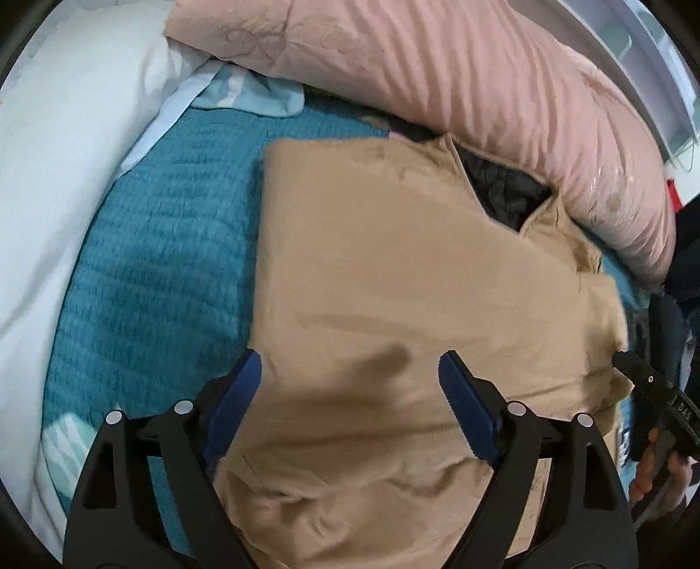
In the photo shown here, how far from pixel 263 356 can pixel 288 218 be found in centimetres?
8.4

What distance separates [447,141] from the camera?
0.25 m

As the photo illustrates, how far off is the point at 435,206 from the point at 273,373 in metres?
0.15

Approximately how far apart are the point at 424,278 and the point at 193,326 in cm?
15.5

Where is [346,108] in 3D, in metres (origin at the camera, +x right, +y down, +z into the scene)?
(-0.005, -0.215, 0.285)

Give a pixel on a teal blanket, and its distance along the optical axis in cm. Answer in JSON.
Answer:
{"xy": [166, 245], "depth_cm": 16.9}

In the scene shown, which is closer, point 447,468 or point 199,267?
point 447,468

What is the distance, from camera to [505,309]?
0.559ft

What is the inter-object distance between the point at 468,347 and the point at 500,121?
247 mm

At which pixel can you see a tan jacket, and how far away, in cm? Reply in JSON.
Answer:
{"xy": [394, 272], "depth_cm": 16.2}

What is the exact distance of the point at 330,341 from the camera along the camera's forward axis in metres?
0.14

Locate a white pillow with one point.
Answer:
(57, 175)

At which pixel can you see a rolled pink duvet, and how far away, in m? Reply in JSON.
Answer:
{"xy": [438, 66], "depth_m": 0.192}

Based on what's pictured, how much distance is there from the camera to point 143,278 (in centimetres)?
15.5

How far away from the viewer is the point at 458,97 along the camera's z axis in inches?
8.46

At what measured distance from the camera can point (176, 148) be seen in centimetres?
20.2

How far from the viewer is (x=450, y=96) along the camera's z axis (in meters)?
0.22

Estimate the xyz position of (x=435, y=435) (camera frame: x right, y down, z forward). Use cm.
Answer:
(4.9, 9.0, 13.2)

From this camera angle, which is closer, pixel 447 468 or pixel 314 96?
pixel 447 468

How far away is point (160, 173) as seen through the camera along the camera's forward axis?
189mm

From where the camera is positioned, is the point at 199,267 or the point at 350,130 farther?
the point at 350,130
